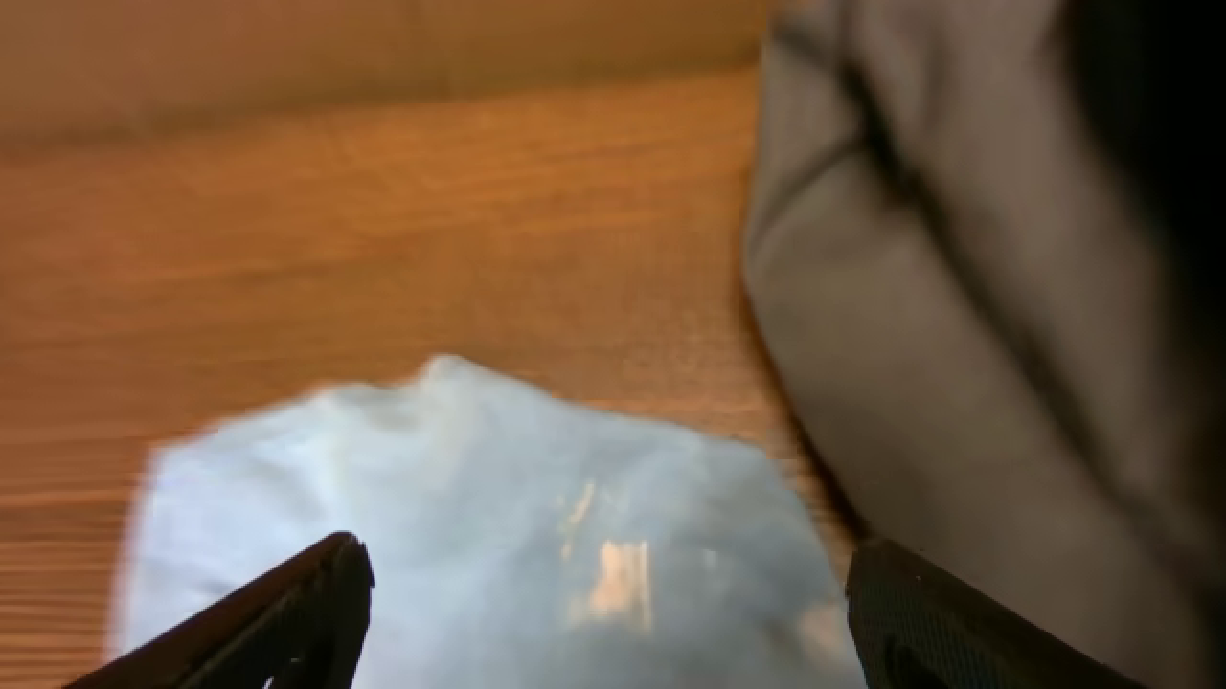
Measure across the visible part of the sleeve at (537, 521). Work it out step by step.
True span ≈ 21.0 cm
Endpoints: (129, 521), (813, 521)
Span in pixels = 813 − 129 = 684 px
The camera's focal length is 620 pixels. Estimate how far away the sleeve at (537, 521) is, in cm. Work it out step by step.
Distance = focal length × true span / span in pixels = 620 × 21.0 / 684 = 19.0 cm
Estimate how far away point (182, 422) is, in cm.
20.9
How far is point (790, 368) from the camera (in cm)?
16.3
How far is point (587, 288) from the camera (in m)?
0.211
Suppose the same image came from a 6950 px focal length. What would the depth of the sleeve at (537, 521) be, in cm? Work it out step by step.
Distance = focal length × true span / span in pixels = 6950 × 21.0 / 684 = 213.4 cm
